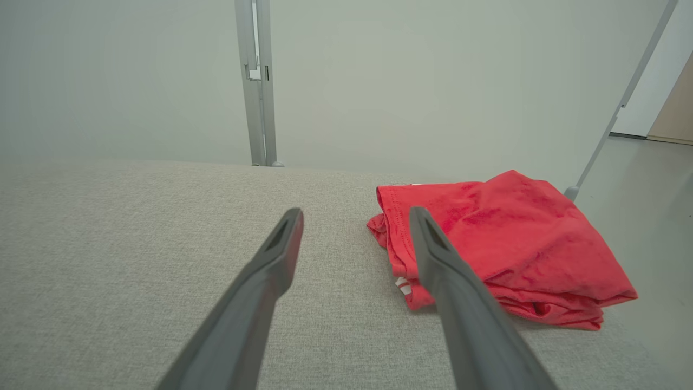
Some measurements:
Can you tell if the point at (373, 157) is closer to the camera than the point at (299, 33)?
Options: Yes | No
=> No
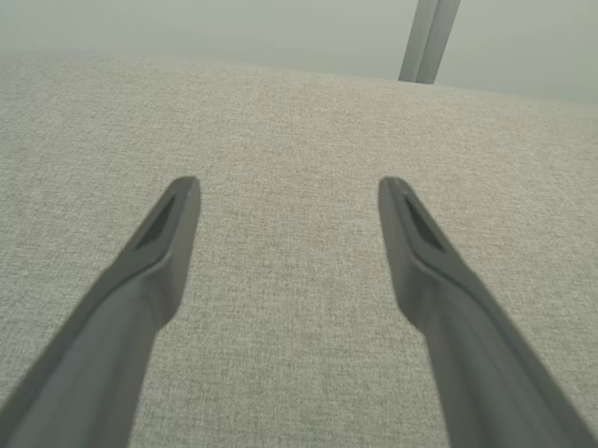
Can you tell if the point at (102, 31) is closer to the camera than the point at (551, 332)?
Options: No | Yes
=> No
